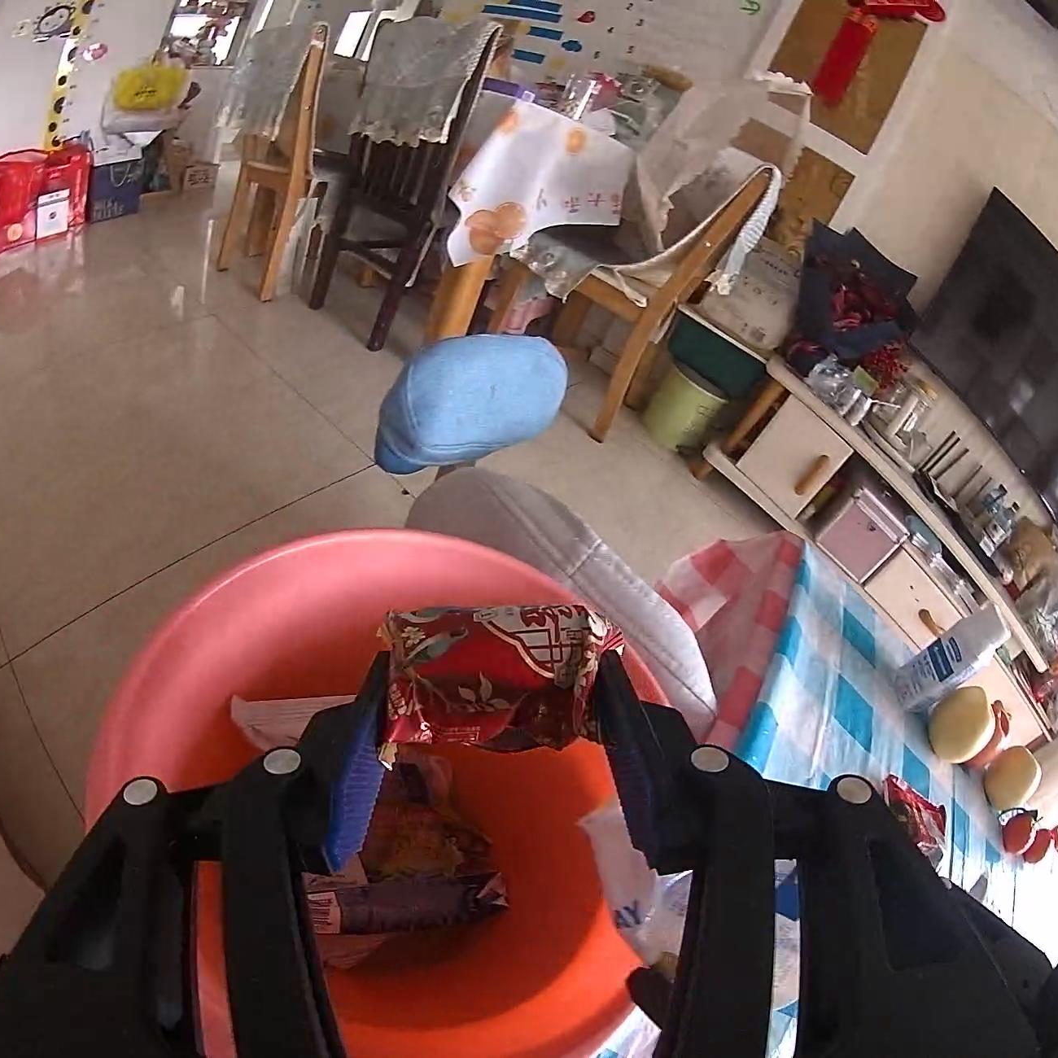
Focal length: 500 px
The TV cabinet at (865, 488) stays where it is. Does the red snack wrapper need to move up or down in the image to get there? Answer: up
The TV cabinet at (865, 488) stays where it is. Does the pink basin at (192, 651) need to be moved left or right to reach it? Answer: right
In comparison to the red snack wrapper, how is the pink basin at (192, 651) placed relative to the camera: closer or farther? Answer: farther
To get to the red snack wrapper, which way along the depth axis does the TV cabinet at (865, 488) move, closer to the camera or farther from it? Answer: closer
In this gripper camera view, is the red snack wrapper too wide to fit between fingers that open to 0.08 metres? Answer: no
